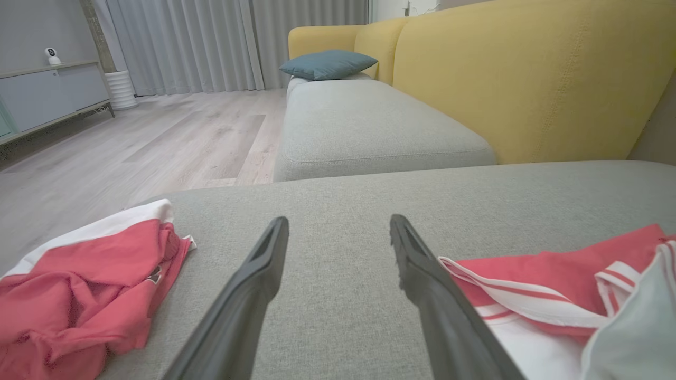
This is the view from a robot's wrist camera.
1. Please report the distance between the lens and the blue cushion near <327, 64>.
It's about 155.0 centimeters away.
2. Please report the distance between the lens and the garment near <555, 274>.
It's about 18.2 centimeters away.
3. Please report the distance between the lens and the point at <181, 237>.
It's about 30.7 centimeters away.
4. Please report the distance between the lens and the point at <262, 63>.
It's about 332.7 centimeters away.
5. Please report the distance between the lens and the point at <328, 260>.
It's about 26.0 centimeters away.
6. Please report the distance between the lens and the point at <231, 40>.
It's about 313.5 centimeters away.
